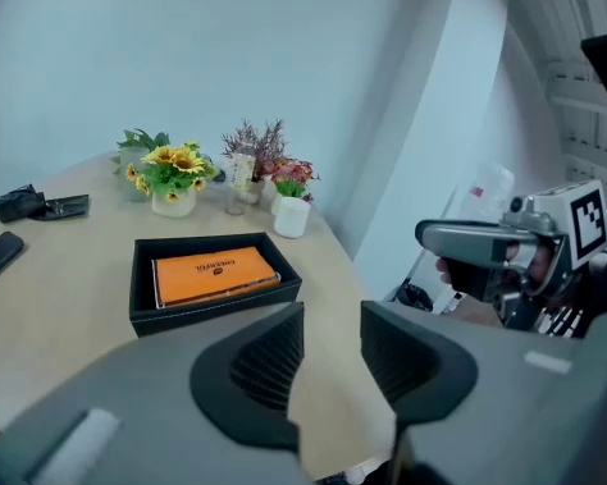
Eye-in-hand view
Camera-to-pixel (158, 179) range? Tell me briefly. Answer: Pixel (158, 179) appears at a camera distance of 0.380 meters.
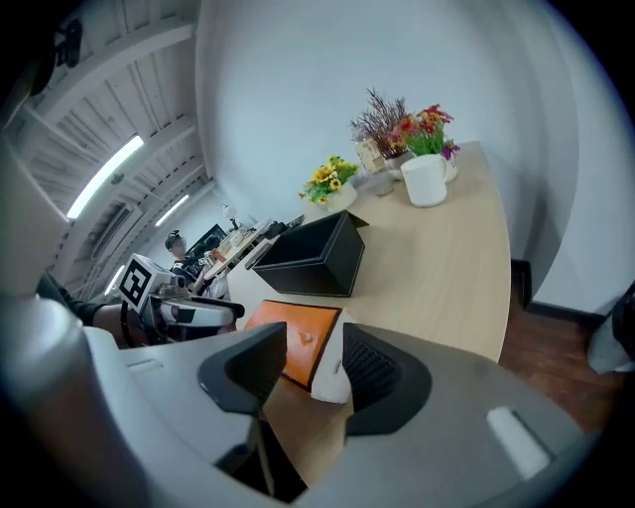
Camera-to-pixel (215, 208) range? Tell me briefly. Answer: Pixel (215, 208) appears at a camera distance of 4.204 meters.
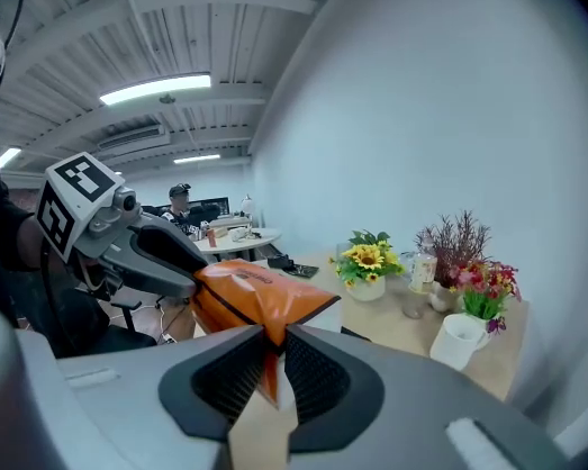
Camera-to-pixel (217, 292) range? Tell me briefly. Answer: Pixel (217, 292) appears at a camera distance of 0.133 meters.
